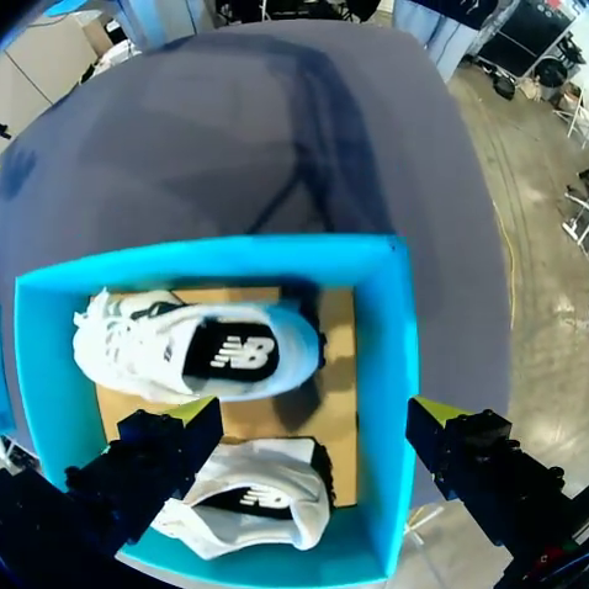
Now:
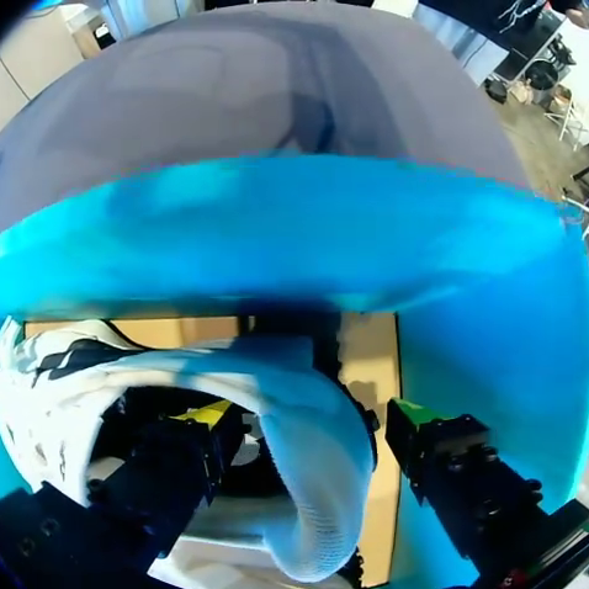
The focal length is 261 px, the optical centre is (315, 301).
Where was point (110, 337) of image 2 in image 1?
[173, 299]
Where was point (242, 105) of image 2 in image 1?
[257, 140]
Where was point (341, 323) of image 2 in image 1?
[319, 293]
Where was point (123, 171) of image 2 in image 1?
[172, 188]
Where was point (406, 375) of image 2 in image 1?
[358, 326]
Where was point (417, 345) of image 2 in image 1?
[361, 307]
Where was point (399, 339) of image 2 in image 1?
[356, 305]
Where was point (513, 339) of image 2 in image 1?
[385, 297]
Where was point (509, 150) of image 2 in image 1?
[472, 164]
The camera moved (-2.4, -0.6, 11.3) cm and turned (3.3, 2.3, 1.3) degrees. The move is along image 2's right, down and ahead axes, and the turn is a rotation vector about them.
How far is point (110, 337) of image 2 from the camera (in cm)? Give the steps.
In image 1: (173, 299)
Lens distortion: too large to triangulate
Depth by eye ~ 14.0 cm
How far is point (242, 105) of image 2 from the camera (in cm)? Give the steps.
In image 1: (257, 140)
Lens distortion: too large to triangulate
Depth by eye ~ 19.5 cm
